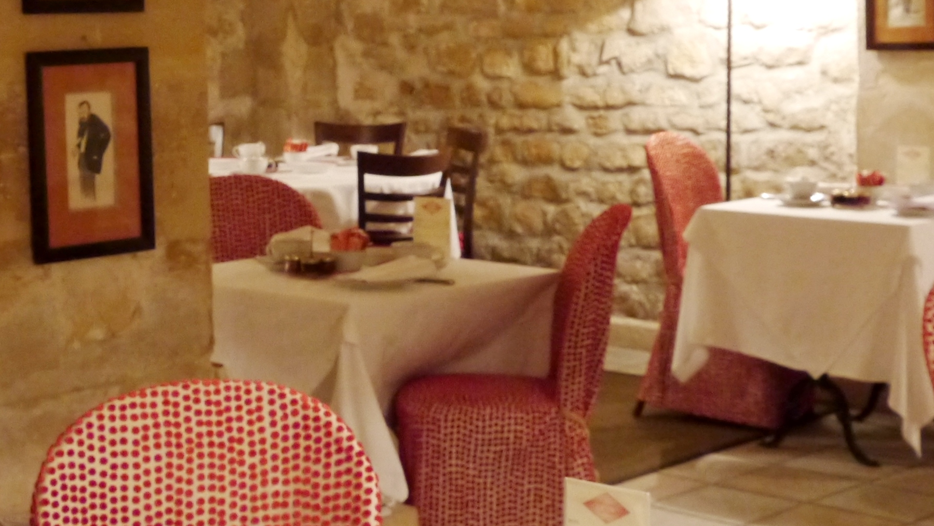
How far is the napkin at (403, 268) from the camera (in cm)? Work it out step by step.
Endpoints: (349, 278), (446, 265)
Actual span ≈ 25.2 cm
Span in pixels = √((446 - 349)² + (278 - 265)²) = 98 px
Focal length ≈ 1930 px
Depth = focal length × actual span / span in pixels = 1930 × 25.2 / 98 = 496.3 cm
